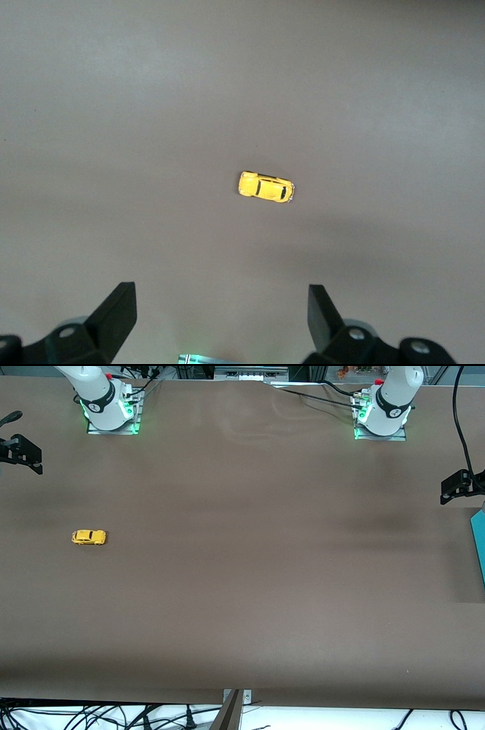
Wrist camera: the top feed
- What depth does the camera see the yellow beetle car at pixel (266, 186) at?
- About 56.1 cm
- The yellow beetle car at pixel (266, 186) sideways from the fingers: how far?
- 5.7 cm to the right
